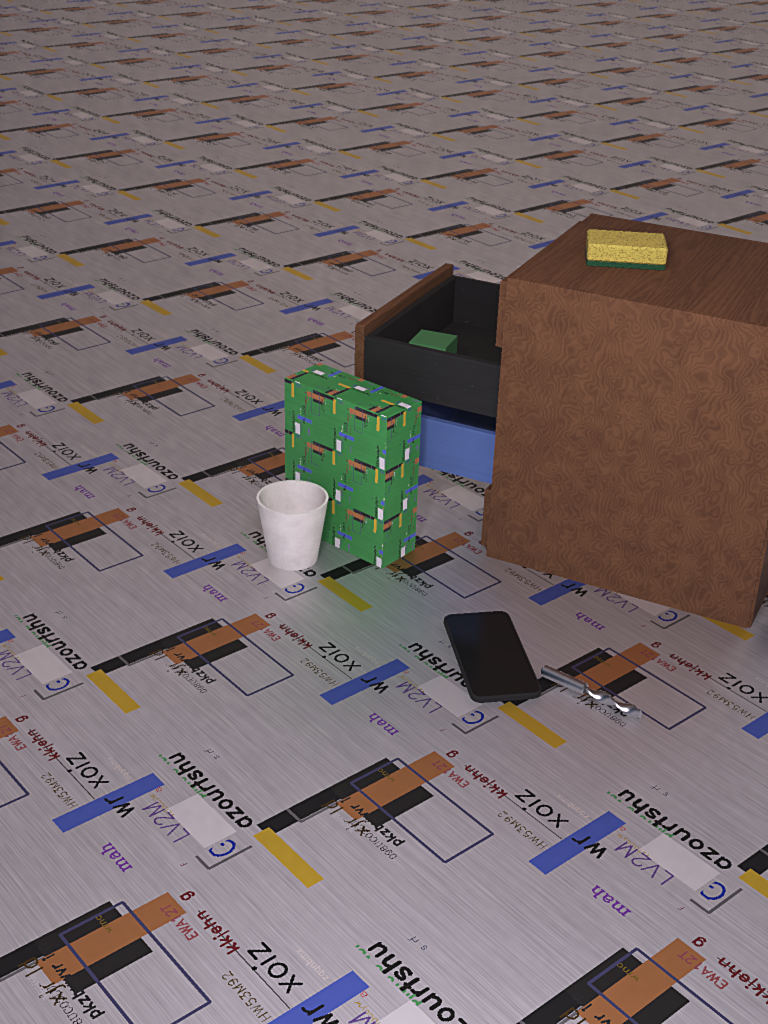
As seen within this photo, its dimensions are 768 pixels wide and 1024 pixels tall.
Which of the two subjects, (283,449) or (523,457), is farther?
(283,449)

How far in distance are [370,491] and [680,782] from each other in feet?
1.642

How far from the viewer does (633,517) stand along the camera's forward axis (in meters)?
1.530

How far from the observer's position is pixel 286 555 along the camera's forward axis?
5.219 ft

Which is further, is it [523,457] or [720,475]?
[523,457]

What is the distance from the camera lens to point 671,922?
3.728 ft

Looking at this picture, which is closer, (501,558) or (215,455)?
(501,558)

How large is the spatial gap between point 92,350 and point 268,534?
0.727 m

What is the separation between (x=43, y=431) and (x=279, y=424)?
0.333 m

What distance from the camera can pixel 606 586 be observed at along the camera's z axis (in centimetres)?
158.6

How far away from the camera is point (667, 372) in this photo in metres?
1.435

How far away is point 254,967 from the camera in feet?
3.549

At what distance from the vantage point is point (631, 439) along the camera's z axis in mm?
1488

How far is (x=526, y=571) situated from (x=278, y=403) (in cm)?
56.2

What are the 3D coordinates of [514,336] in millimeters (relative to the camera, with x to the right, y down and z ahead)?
(145, -195, 1499)

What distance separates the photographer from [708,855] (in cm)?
120.7

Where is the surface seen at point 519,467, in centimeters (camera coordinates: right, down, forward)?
(15.7, -5.2, 157.0)
